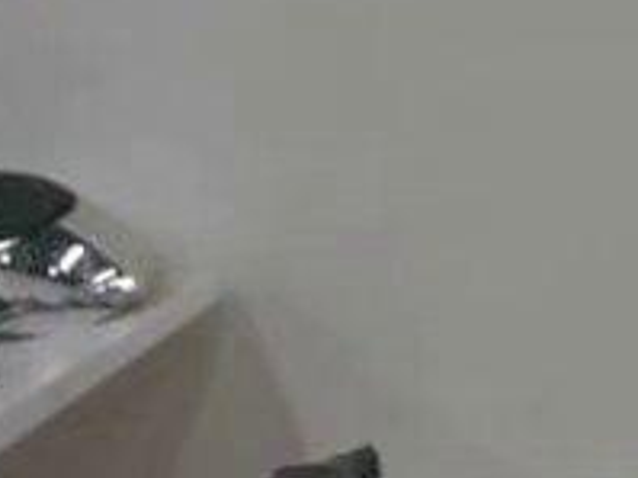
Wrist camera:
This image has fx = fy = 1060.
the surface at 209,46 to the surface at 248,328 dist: 20 centimeters.
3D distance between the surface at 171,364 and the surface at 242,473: 9 centimeters.
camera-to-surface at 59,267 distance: 73 centimeters.
